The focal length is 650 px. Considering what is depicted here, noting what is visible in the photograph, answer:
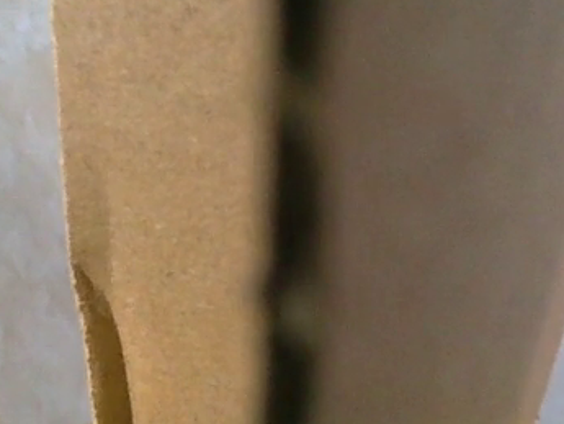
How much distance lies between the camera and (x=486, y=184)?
50mm

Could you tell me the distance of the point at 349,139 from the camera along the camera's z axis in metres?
0.049

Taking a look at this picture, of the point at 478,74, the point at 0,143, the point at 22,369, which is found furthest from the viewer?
the point at 0,143

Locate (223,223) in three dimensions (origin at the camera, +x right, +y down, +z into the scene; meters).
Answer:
(-0.005, 0.001, 0.055)

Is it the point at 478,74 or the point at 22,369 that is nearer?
the point at 478,74

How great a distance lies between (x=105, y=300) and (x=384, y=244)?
0.029m

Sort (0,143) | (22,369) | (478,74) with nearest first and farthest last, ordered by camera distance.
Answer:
(478,74)
(22,369)
(0,143)

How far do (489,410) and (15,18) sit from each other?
1.158 feet

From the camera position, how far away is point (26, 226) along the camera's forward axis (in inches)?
11.47

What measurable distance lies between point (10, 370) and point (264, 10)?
0.243 meters

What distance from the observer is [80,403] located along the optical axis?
0.276m

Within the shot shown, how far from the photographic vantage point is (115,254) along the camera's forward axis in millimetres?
61

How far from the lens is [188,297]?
58 millimetres

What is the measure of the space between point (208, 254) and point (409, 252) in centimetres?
1.7

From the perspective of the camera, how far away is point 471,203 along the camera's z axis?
0.051 meters

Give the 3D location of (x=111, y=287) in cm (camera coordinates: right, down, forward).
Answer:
(-1.6, 0.7, 6.2)

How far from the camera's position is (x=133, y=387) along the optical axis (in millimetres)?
65

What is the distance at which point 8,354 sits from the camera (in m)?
0.255

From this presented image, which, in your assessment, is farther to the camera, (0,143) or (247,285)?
(0,143)

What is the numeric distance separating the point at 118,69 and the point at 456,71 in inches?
1.09

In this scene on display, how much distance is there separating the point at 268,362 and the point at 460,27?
0.104 feet

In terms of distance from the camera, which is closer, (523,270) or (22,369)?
(523,270)

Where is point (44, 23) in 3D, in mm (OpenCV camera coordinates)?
(-136, -108, 367)
